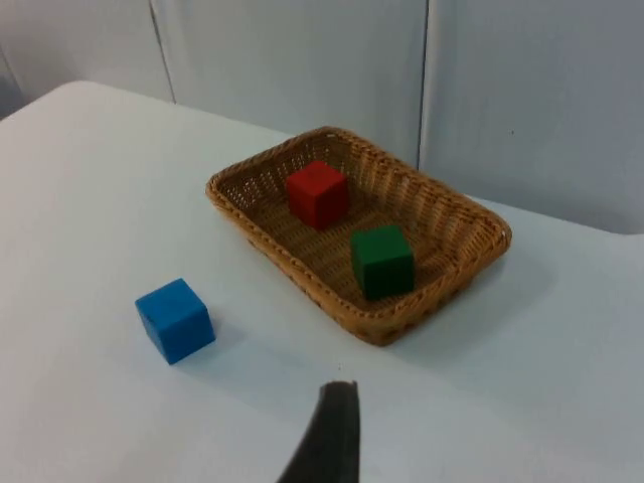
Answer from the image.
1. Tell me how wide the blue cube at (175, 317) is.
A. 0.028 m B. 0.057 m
B
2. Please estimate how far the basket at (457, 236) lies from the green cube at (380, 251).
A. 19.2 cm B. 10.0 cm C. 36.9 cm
B
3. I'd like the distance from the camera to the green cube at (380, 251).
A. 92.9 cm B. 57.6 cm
B
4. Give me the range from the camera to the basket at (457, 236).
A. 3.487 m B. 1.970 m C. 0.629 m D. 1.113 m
C
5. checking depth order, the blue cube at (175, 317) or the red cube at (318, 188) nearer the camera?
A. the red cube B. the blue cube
B
